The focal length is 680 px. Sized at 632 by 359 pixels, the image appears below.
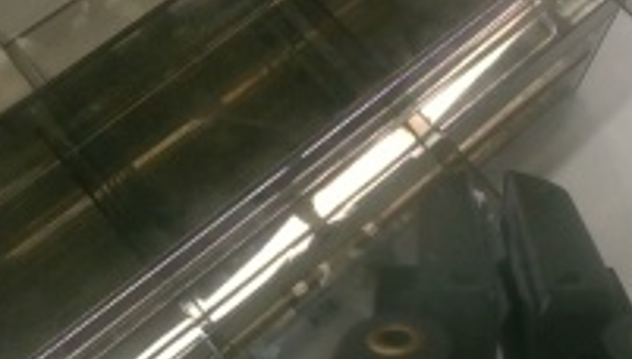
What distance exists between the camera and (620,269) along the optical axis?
233 mm

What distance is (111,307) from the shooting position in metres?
0.143

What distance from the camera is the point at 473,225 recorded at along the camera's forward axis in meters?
0.095

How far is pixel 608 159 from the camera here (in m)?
0.246

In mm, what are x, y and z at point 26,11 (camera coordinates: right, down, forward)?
(-94, -55, 243)

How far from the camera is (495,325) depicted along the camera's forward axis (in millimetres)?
80

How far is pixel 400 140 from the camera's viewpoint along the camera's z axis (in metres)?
0.166

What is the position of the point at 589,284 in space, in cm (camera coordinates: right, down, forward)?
(3.2, 1.2, 7.5)

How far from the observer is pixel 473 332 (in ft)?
0.258

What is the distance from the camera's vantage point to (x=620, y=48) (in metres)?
0.260

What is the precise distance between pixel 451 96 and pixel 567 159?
0.104 meters

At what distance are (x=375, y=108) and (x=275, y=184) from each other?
27 millimetres

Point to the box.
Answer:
(149, 143)

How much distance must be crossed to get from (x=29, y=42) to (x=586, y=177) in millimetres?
203
